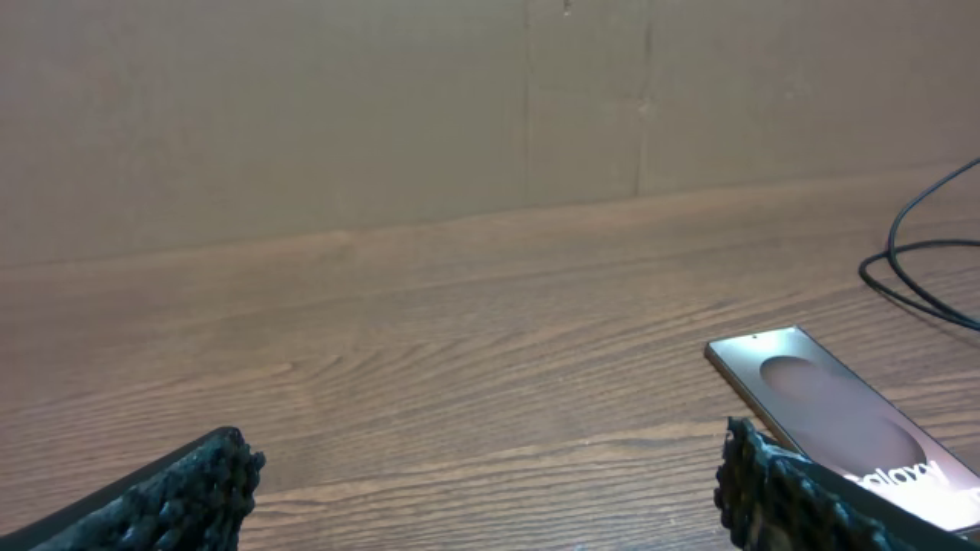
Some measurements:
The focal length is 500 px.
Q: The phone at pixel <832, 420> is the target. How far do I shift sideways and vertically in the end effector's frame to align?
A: 21.2 cm to the right, 14.3 cm down
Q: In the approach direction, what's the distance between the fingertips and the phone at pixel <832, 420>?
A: 16.6 cm
